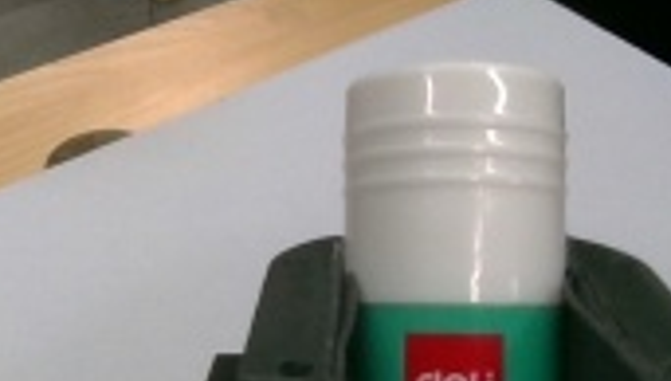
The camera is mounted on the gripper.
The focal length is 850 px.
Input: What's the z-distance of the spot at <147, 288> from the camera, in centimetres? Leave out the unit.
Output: 30.1
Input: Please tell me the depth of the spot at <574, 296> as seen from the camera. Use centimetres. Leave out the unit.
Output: 8.2
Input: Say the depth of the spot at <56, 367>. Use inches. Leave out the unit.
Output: 10.8
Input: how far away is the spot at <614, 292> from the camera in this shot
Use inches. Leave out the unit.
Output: 3.2
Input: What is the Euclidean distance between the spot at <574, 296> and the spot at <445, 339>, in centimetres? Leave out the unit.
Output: 1.5
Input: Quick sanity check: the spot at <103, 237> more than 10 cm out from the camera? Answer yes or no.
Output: yes
